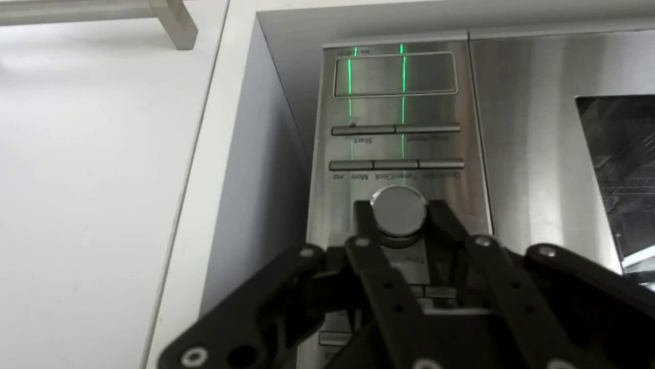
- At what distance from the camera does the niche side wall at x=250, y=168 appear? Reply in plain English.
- Relative to the camera, the niche side wall at x=250, y=168 sits at a depth of 23.3 centimeters.
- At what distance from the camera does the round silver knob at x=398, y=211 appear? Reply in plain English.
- Relative to the camera, the round silver knob at x=398, y=211 sits at a depth of 16.8 centimeters.
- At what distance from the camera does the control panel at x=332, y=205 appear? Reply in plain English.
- Relative to the camera, the control panel at x=332, y=205 sits at a depth of 19.4 centimeters.
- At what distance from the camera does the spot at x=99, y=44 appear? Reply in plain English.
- Relative to the camera, the spot at x=99, y=44 sits at a depth of 24.9 centimeters.
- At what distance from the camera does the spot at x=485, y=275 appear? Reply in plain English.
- Relative to the camera, the spot at x=485, y=275 sits at a depth of 10.1 centimeters.
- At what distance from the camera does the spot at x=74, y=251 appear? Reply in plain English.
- Relative to the camera, the spot at x=74, y=251 sits at a depth of 18.7 centimeters.
